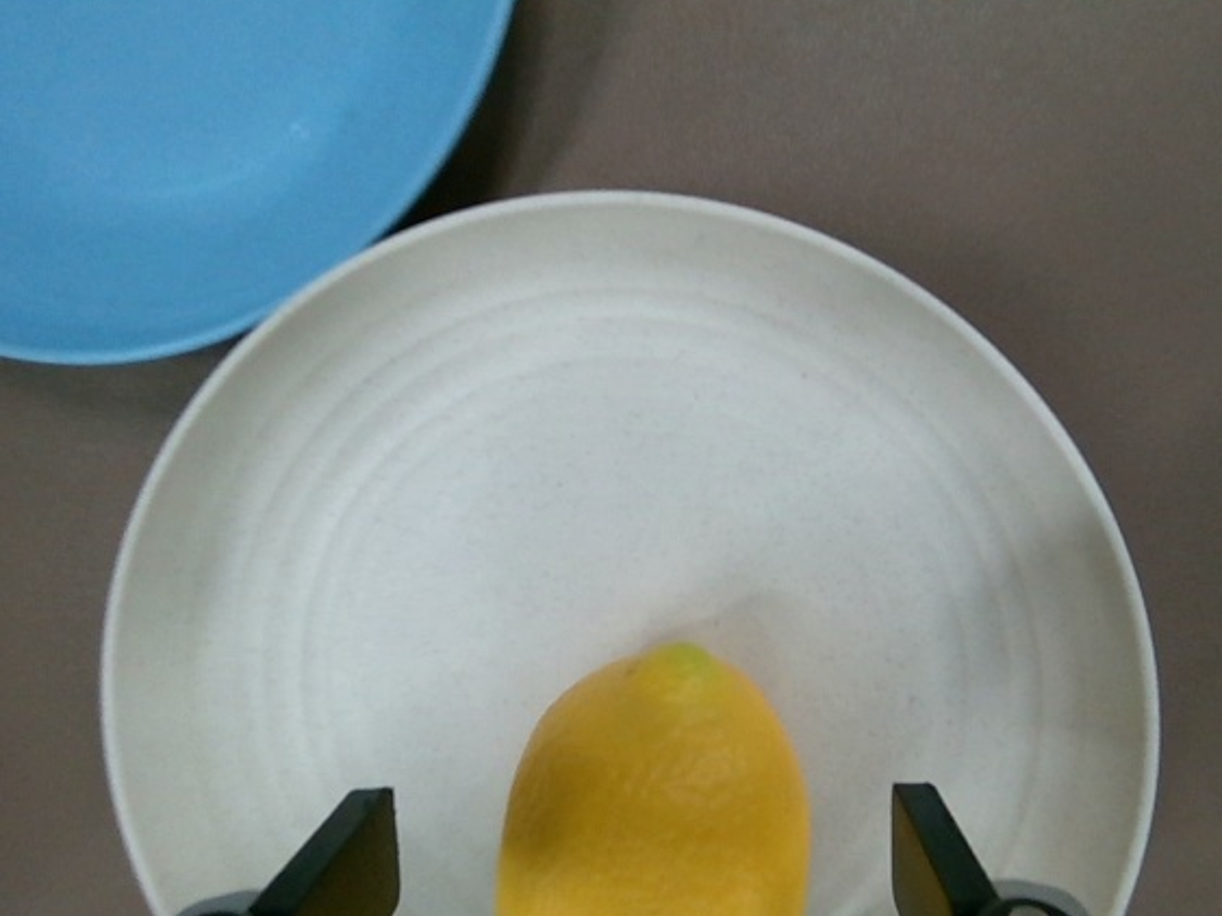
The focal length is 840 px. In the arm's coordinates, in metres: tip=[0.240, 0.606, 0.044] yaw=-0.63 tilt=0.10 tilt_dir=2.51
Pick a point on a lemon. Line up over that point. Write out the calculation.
Lemon: pixel (654, 869)
Going straight down, the gripper lands at: (644, 799)
Error right in the image ~ 0.007 m
Error up in the image ~ 0.001 m
Image right, in the arm's axes = (cos(yaw), sin(yaw)) = (cos(-0.63), sin(-0.63)) = (0.808, -0.589)
Image up, in the arm's axes = (-sin(yaw), cos(yaw)) = (0.589, 0.808)
Move = error right * image right + error up * image up = 0.007 * (0.808, -0.589) + 0.001 * (0.589, 0.808) = (0.006, -0.003) m
Target = tip + move = (0.240, 0.606) + (0.006, -0.003) = (0.246, 0.603) m
Distance to move = sqrt(0.006**2 + (-0.003)**2) = 0.007 m
Already lined up (within 0.02 m)? 0.007 < 0.02, so yes
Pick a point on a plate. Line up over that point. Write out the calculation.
Plate: pixel (567, 430)
Going straight down, the gripper lands at: (644, 799)
Error right in the image ~ -0.020 m
Error up in the image ~ 0.071 m
Image right, in the arm's axes = (cos(yaw), sin(yaw)) = (cos(-0.63), sin(-0.63)) = (0.808, -0.589)
Image up, in the arm's axes = (-sin(yaw), cos(yaw)) = (0.589, 0.808)
Move = error right * image right + error up * image up = -0.020 * (0.808, -0.589) + 0.071 * (0.589, 0.808) = (0.026, 0.069) m
Target = tip + move = (0.240, 0.606) + (0.026, 0.069) = (0.266, 0.675) m
Distance to move = sqrt(0.026**2 + 0.069**2) = 0.074 m
Already lined up (within 0.02 m)? 0.074 >= 0.02, so no
